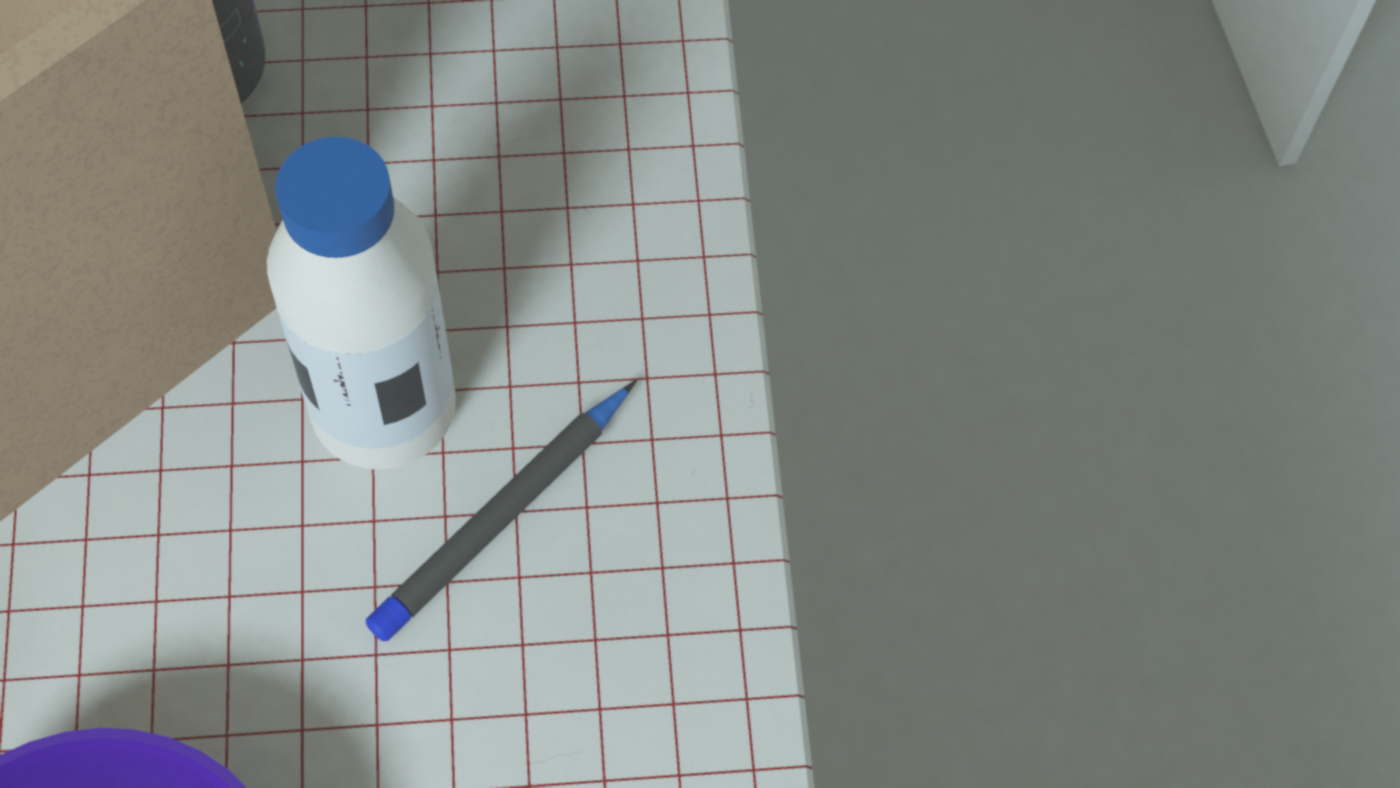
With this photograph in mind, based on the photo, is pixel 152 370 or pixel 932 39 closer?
pixel 152 370

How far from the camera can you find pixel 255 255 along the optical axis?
2.191 feet

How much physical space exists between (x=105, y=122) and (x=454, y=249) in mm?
165

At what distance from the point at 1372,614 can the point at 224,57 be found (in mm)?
1176

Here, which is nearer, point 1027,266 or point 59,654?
point 59,654

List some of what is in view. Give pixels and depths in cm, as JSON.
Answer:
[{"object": "pen", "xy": [492, 518], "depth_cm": 65.8}]

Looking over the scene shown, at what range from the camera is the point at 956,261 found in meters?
1.69

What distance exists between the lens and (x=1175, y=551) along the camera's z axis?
5.176 ft

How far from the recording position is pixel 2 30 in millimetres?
719

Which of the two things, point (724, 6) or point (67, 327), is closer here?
point (67, 327)

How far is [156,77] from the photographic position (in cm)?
57.0

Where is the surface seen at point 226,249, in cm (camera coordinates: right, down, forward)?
(-14.3, -4.4, 65.3)

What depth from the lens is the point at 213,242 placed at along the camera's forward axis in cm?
64.5

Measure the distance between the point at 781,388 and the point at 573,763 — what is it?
3.307 ft

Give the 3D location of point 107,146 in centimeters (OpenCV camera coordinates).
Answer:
(-15.7, -6.6, 57.5)

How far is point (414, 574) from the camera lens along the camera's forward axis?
0.65 m

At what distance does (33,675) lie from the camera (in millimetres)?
641

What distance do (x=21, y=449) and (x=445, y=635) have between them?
13.7 centimetres
